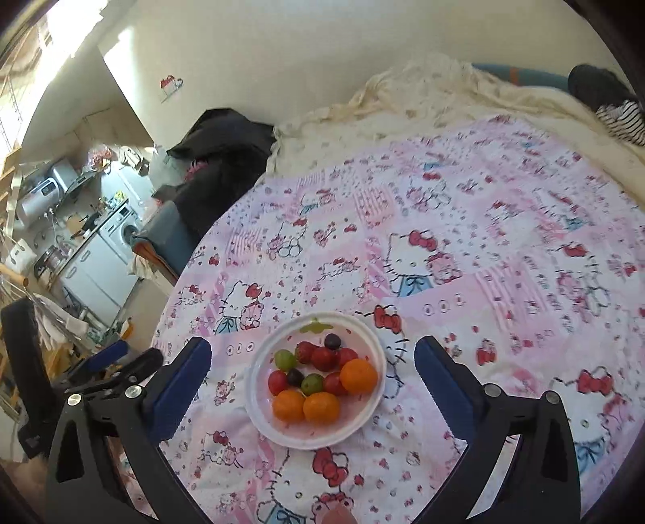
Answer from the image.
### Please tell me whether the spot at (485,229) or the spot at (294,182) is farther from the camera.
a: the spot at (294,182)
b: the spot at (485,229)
a

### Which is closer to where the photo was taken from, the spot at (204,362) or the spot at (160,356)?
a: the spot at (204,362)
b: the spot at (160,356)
a

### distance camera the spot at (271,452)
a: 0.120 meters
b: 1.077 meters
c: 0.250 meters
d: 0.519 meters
c

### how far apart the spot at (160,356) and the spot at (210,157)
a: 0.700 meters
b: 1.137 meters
b

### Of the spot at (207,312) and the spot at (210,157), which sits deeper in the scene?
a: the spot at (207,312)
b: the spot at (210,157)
b

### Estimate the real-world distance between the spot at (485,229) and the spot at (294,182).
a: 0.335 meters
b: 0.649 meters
b

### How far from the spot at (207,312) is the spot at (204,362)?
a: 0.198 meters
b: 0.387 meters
b

